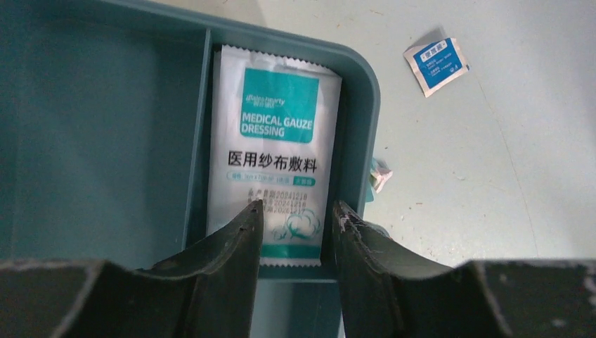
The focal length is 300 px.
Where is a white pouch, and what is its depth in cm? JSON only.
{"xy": [276, 91], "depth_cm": 14.3}
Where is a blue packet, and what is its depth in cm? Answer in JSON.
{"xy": [437, 61], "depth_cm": 28.0}
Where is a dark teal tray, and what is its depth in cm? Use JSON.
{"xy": [106, 60], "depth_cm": 12.9}
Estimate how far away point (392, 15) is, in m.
0.27
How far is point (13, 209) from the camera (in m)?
0.12
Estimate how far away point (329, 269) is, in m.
0.15
